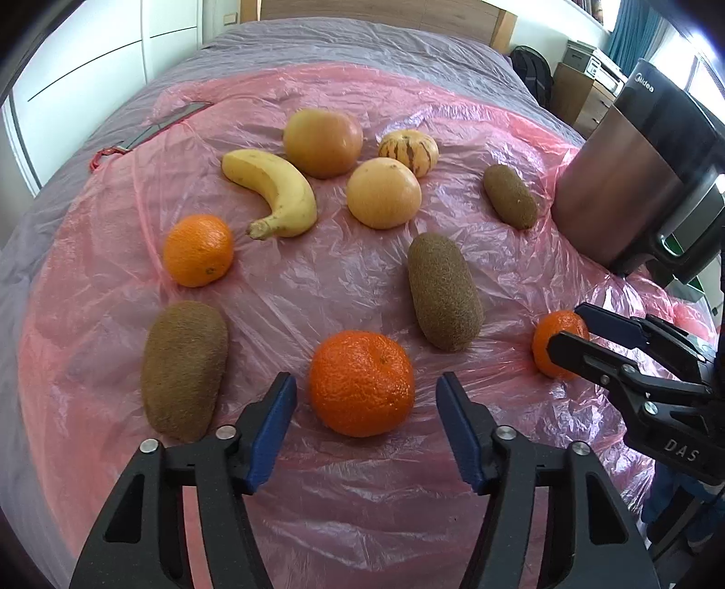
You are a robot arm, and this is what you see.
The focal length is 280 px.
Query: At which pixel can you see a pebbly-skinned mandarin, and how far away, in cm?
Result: (362,383), 10.2 cm
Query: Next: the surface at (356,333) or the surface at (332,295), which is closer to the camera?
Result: surface at (356,333)
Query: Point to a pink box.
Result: not found
